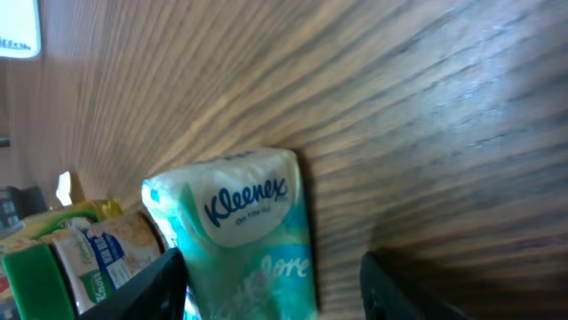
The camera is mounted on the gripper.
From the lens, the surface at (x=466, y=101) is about seventy-two millimetres away.
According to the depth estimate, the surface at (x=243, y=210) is ninety-four millimetres from the camera.
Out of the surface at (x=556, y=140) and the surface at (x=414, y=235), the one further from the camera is the surface at (x=414, y=235).
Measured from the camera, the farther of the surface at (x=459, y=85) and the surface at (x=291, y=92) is the surface at (x=291, y=92).
